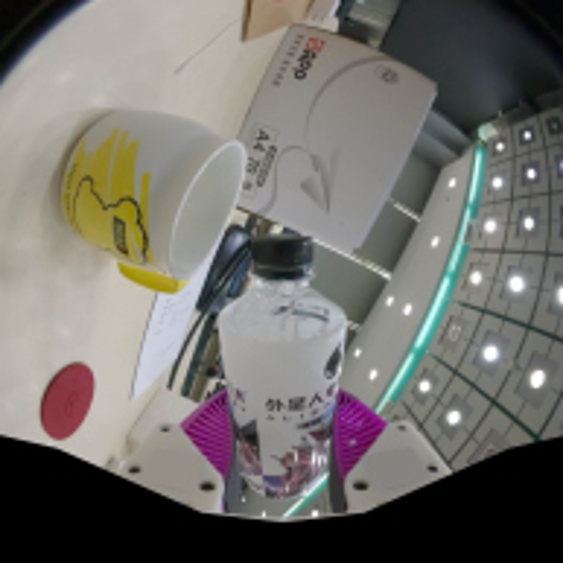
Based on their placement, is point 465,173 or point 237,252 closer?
point 237,252

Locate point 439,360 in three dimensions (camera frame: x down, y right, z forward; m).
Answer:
(0.946, 1.924, 2.567)

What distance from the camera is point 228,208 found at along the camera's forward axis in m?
0.163

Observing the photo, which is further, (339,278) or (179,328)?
(339,278)

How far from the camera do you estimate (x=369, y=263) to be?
5076 millimetres

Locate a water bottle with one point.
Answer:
(278, 360)

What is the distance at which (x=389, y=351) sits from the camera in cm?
385.8

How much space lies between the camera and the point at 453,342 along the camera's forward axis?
242.9 cm

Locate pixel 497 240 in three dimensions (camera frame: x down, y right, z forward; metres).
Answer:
(-0.516, 2.556, 2.150)

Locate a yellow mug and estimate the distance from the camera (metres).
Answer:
(156,193), 0.088 metres

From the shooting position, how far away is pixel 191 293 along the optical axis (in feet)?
1.469

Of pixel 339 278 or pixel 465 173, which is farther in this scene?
pixel 339 278

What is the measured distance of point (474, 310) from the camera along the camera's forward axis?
227.5cm

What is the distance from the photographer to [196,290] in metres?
0.477

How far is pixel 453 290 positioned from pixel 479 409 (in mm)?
1764

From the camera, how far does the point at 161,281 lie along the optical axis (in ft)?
0.544

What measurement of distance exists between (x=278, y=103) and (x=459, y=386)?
2.835m

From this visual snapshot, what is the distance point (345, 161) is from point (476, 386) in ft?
8.417

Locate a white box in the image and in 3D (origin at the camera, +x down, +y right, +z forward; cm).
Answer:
(345, 126), at (-20.1, 8.2, 27.8)

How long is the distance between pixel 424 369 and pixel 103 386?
343.0cm
